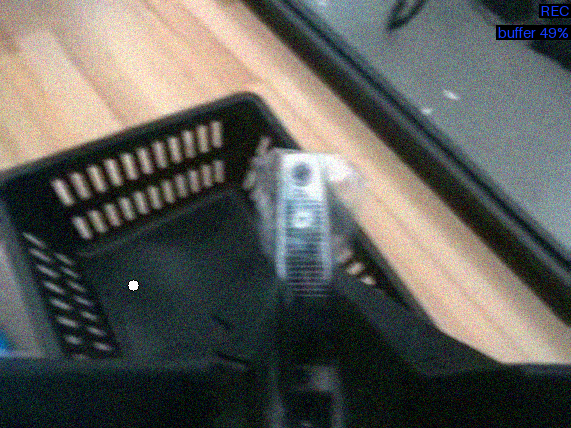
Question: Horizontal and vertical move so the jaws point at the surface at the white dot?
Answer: Left 0.074 m, then down 0.036 m

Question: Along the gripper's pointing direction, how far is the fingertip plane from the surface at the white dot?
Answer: Approximately 0.058 m

